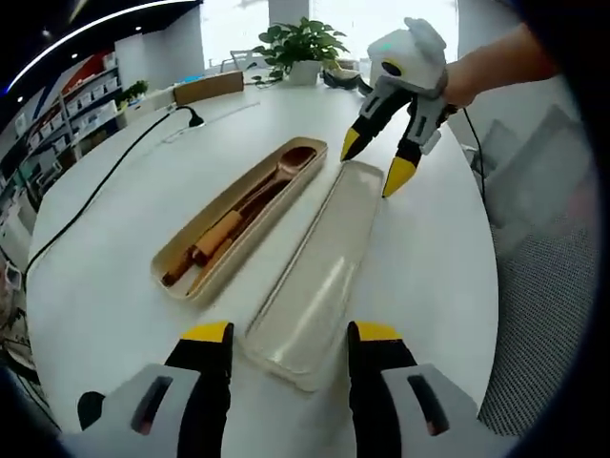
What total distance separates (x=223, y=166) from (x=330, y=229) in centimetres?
16.8

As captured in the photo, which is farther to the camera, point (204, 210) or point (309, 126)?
point (309, 126)

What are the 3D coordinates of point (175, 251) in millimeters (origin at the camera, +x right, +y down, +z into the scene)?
(-96, 16, 136)

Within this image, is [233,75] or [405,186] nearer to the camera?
[405,186]

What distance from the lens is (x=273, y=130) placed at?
1.086ft

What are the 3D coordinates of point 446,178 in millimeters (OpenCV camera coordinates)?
(240, -84, 254)

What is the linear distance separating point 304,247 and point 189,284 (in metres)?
0.096

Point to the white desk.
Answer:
(104, 277)

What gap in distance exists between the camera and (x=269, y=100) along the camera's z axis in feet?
1.668

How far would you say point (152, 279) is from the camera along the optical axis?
13.6 cm

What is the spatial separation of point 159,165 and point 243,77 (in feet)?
2.172

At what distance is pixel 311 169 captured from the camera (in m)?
0.218

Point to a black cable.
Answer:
(113, 166)

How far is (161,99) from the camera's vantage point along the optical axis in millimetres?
2930

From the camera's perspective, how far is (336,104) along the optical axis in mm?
490

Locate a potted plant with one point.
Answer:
(303, 42)

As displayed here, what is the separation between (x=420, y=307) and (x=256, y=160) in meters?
0.250

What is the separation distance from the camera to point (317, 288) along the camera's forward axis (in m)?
0.140

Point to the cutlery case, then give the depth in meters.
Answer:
(237, 220), 0.163 meters

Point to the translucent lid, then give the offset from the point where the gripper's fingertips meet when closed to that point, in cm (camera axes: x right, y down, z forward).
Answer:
(320,272), offset (1.9, -1.9, 2.5)

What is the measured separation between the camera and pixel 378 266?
0.152m

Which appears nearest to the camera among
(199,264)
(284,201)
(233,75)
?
(199,264)
